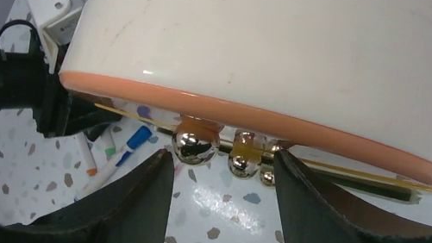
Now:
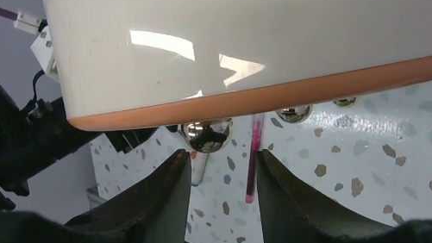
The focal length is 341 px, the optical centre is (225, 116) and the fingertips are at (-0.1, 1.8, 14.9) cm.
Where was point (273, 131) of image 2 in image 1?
[185, 181]
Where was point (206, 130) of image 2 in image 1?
[197, 144]
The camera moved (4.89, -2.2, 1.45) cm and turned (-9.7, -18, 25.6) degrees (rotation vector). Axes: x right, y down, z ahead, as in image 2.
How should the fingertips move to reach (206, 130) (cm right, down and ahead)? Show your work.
In image 1: (197, 144)
Lens distortion: small
Corrected for the turn = (197, 144) rotated by (9.7, 18, -25.6) degrees = (305, 73)
Shift in x = 305 - 206 = 99 px
Pixels from centre = 305 - 225 = 80 px
Depth = (focal length × move right - pixels from centre × move ahead) / shift = (341 × 4.89 - 80 × 1.45) / 99 = (1667.49 - 116) / 99 = 1551.49 / 99 = 15.7 cm
Right of the camera = (x - centre x) × depth / focal length = (206 - 225) × 15.7 / 341 = -0.9 cm
Down from the camera = (y - centre y) × depth / focal length = (130 - 116) × 15.7 / 341 = 0.6 cm
Offset = (right, down, depth) - fingertips = (-0.9, 0.6, 15.7) - (-0.1, 1.8, 14.9) = (-0.8, -1.2, 0.8) cm
Would closing now pinch that exact spot? maybe
